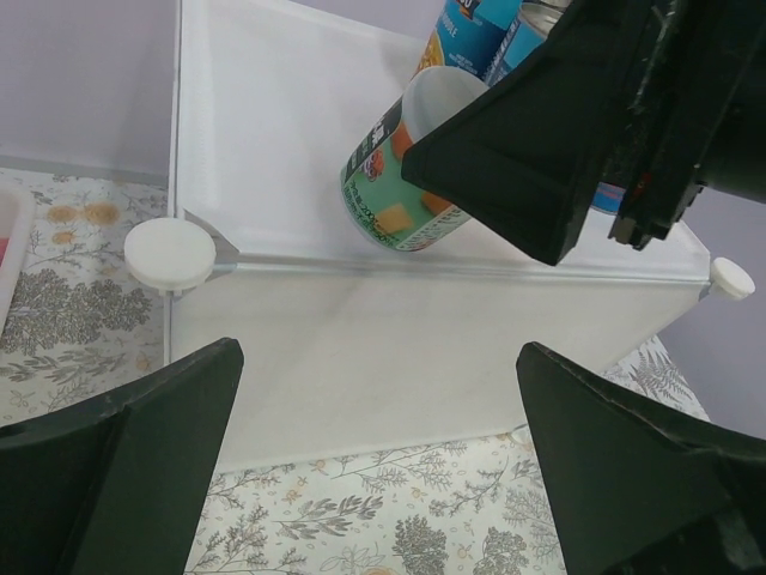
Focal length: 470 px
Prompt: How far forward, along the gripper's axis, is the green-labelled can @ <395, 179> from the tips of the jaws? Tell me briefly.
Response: Along the tool axis, the green-labelled can @ <395, 179> sits beyond the tool tip by 92 mm.

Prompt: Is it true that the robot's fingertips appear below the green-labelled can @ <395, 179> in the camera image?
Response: Yes.

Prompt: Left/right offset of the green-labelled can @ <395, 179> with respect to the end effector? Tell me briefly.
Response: Taken left-right from the claw, the green-labelled can @ <395, 179> is located 8 mm right.

